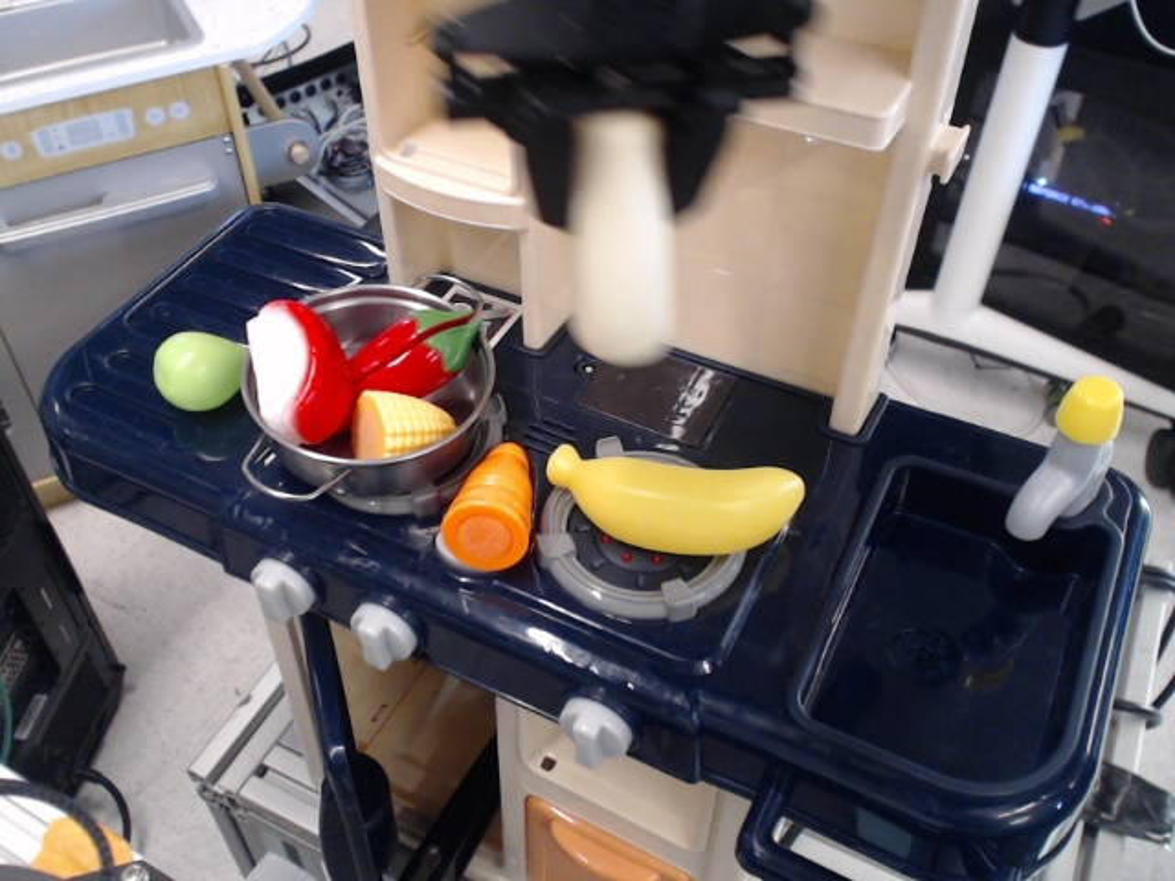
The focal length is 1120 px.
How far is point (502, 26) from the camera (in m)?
0.294
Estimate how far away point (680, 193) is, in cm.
34.1
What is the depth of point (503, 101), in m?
0.310
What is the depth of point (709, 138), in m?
0.320
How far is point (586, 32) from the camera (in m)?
0.284
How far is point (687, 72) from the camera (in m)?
0.313
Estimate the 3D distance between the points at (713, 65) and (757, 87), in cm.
1.7
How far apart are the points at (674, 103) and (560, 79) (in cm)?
3.4
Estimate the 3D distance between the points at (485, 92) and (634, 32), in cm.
4.6
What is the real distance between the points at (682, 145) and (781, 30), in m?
0.043
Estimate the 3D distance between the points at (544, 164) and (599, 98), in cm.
2.4
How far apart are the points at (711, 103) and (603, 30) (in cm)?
4.0
